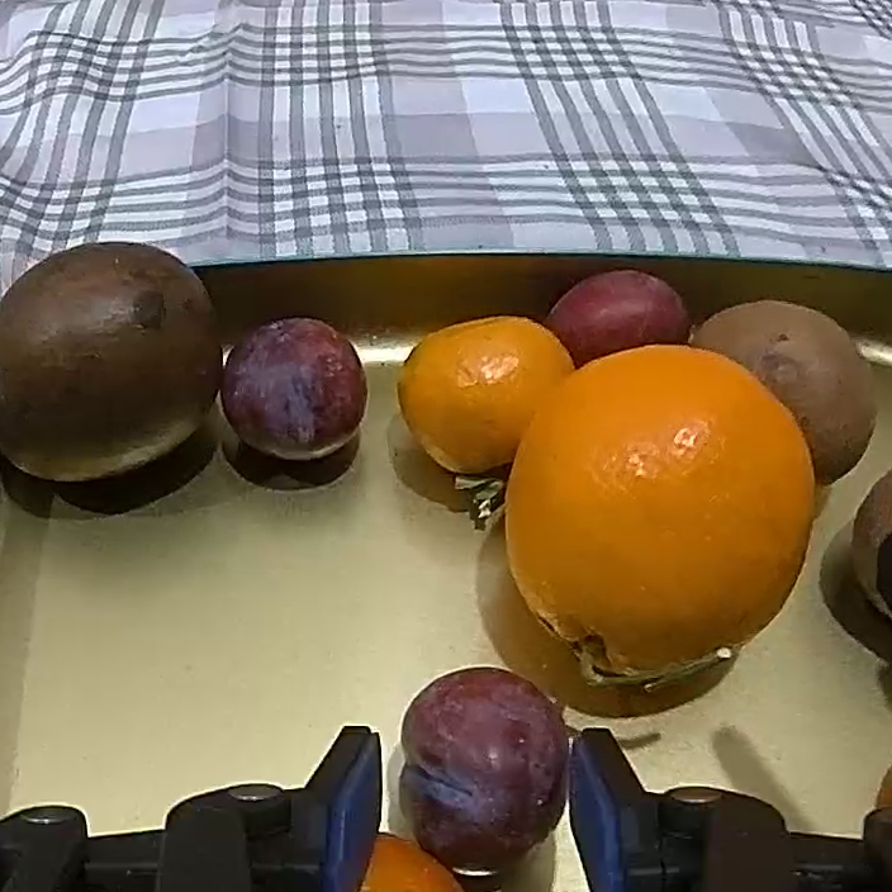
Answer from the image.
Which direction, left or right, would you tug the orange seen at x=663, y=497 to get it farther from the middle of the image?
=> Right.
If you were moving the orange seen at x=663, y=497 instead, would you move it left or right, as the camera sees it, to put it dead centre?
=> Left.
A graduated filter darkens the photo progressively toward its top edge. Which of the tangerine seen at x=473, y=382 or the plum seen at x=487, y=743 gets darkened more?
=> The tangerine.
